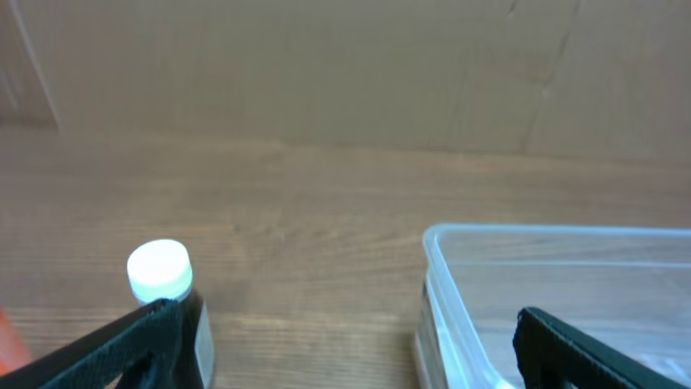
Query: I want to know the distance between the gripper fingertips and the container near <603, 275>. Give it in mm. Tell me briefly.
Result: Distance from the fingertips to the container near <603, 275>: 300 millimeters.
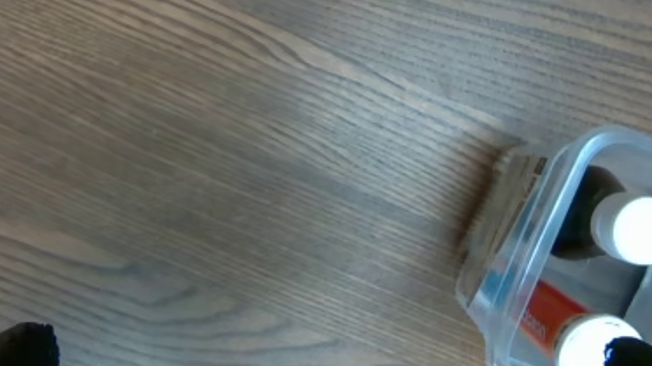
Query: I want to know the distance between the gripper fingertips and the container near <626, 291>. Give it in mm. Tell me briefly.
Result: Distance from the fingertips to the container near <626, 291>: 339 millimeters.
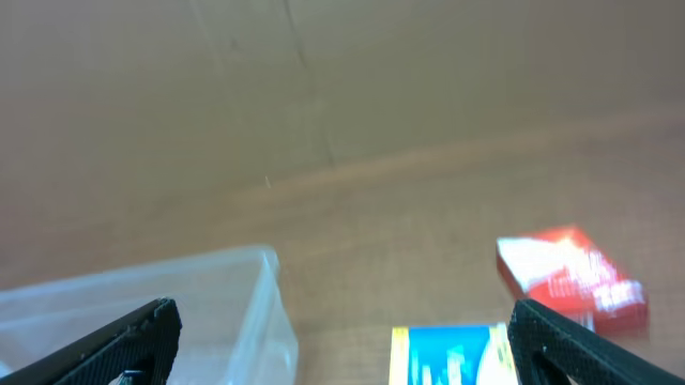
Query: I want to know the distance between the gripper fingertips and the container near <239, 357>. Give it in mm. Tell me briefly.
Result: Distance from the fingertips to the container near <239, 357>: 125 millimeters.
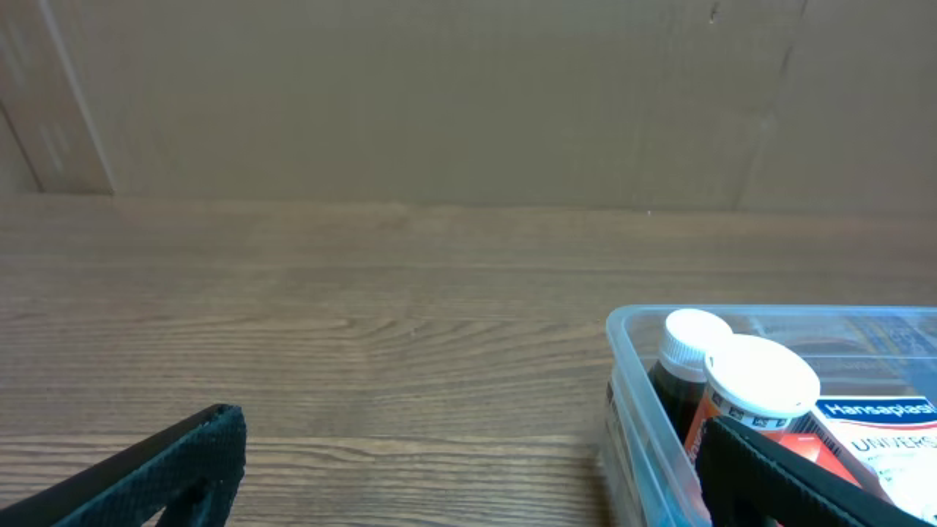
Query: I want to know the distance between the gripper fingertips and the container near <867, 346>. Give it in mm. Tell me briefly.
Result: Distance from the fingertips to the container near <867, 346>: 290 millimeters.
